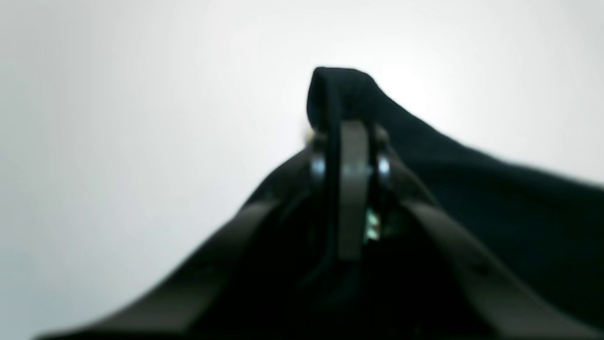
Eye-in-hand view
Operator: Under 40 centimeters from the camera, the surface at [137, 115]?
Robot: yes
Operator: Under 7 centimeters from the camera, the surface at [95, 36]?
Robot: no
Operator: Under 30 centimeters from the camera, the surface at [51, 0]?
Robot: yes
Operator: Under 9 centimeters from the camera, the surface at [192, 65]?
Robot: no
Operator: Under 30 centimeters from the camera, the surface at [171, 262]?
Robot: yes
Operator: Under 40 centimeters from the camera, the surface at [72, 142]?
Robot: yes
